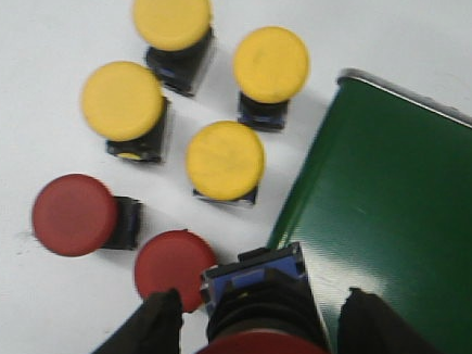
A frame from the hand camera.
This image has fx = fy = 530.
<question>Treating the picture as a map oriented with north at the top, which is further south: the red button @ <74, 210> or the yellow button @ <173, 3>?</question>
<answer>The red button.</answer>
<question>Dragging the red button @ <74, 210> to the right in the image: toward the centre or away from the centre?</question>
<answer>Toward the centre.</answer>
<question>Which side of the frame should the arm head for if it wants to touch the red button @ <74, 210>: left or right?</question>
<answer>Left.</answer>
